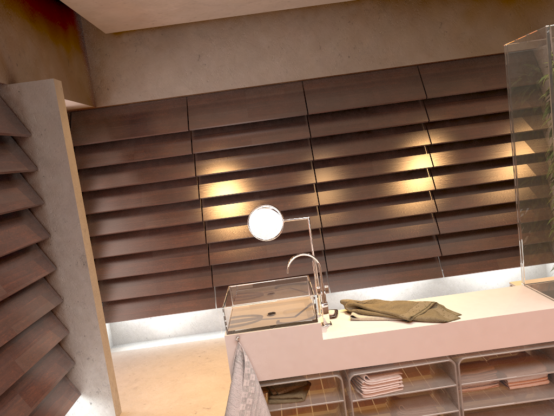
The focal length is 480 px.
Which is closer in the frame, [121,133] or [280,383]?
[280,383]

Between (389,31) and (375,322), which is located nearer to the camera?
(375,322)

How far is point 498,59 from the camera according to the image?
4.03 m

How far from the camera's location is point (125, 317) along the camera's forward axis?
4.10 m

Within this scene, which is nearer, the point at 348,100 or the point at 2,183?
the point at 2,183

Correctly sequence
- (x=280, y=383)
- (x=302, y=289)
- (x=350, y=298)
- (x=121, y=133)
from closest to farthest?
(x=280, y=383) → (x=302, y=289) → (x=121, y=133) → (x=350, y=298)

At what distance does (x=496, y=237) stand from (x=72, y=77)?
144 inches

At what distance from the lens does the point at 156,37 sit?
390cm

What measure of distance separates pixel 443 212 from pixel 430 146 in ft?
1.88

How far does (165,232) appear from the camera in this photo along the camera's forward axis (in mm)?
4081

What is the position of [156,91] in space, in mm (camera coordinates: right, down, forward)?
(-992, -957, 3955)

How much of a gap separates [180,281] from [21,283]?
181 centimetres

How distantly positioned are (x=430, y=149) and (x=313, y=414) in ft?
8.39

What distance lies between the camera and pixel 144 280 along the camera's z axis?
4121 millimetres

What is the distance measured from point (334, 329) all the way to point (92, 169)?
2.72 m

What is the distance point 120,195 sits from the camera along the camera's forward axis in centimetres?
403

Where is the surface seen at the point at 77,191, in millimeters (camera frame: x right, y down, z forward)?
(-1135, -94, 2731)

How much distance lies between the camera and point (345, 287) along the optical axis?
410 centimetres

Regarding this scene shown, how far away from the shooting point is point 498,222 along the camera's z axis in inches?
160

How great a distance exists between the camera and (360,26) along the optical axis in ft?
12.9

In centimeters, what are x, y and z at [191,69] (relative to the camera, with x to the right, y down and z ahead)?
(-70, -114, 394)

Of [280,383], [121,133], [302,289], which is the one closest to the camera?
[280,383]

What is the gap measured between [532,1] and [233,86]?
2.54m
